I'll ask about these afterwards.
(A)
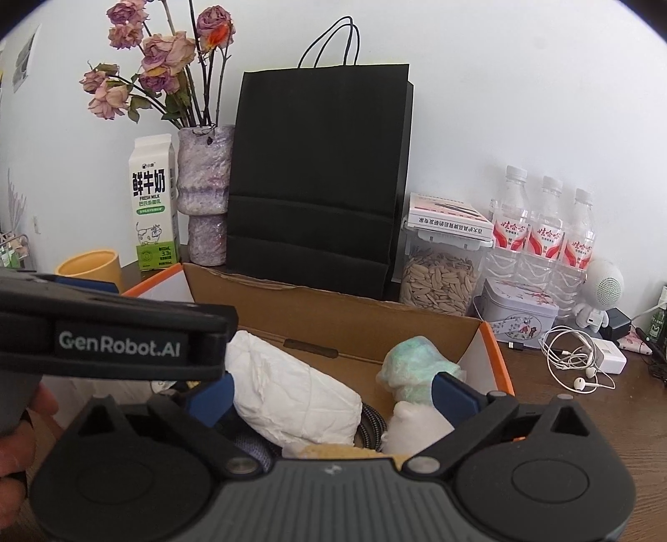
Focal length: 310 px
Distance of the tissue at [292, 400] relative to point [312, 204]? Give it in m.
0.285
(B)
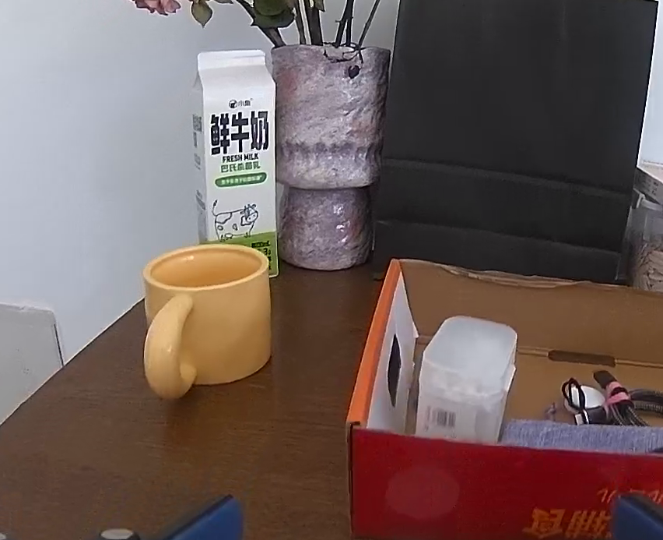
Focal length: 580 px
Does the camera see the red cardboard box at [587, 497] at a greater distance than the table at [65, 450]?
Nope
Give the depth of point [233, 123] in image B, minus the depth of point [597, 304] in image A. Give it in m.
0.180
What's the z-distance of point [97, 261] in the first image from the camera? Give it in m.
0.334
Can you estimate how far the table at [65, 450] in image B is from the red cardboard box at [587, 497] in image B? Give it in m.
0.312
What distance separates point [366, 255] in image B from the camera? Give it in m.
0.648
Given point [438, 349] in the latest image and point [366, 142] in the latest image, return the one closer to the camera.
point [438, 349] in the latest image
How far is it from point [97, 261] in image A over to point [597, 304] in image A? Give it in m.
0.753
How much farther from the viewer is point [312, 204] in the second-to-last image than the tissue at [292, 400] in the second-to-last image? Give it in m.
0.206
